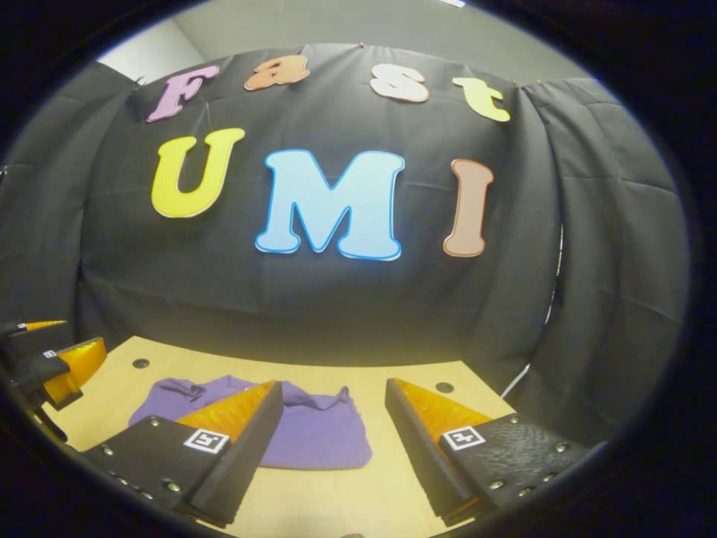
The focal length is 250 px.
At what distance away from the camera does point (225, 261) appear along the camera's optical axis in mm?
536

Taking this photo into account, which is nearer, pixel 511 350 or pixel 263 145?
pixel 263 145

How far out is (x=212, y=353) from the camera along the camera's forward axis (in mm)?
560

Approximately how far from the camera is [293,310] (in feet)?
1.870

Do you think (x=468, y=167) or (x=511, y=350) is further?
(x=511, y=350)

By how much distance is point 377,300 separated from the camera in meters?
0.595

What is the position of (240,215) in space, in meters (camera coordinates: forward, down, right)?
(0.529, -0.154, -0.290)

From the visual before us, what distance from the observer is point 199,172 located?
1.656 feet

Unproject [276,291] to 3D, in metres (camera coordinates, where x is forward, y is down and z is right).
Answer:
(0.557, 0.061, -0.199)

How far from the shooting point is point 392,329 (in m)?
0.621

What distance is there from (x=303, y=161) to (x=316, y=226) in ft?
0.635

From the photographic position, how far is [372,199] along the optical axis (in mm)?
545

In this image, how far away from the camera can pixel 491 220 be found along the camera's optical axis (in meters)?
0.611

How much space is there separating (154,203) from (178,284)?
28.8cm

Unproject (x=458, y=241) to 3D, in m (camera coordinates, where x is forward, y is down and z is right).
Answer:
(0.601, -0.083, 0.269)

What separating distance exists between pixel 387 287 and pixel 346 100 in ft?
1.990

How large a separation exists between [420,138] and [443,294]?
0.487 metres

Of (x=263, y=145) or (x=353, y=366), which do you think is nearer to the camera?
(x=263, y=145)

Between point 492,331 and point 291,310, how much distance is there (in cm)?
60.9

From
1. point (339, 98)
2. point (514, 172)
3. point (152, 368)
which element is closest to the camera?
point (152, 368)

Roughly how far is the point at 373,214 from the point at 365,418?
0.519 m

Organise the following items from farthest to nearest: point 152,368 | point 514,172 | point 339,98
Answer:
point 514,172 > point 339,98 > point 152,368

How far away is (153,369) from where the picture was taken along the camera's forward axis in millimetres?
397
